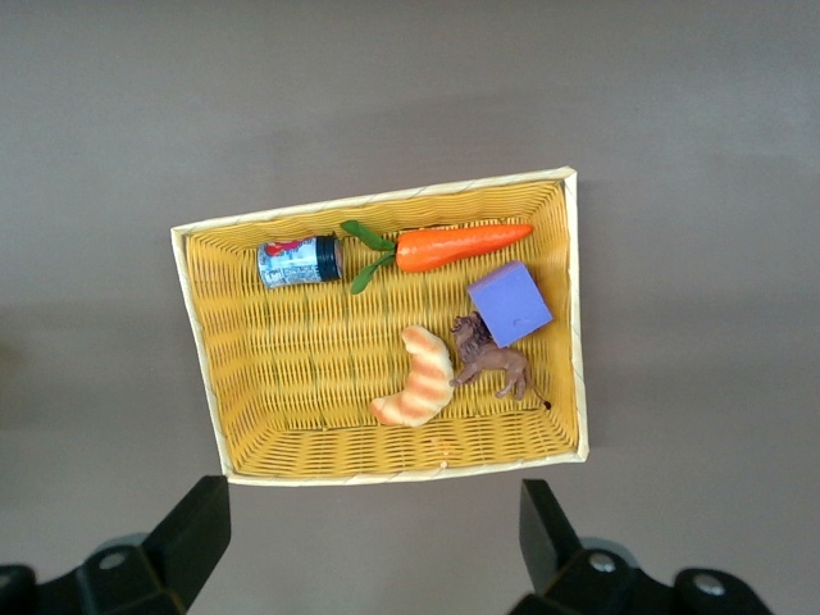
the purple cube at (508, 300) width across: 5.9 centimeters
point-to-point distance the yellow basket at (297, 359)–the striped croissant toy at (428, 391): 15.5 centimeters
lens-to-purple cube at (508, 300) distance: 48.3 centimeters
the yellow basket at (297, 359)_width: 38.4 centimeters
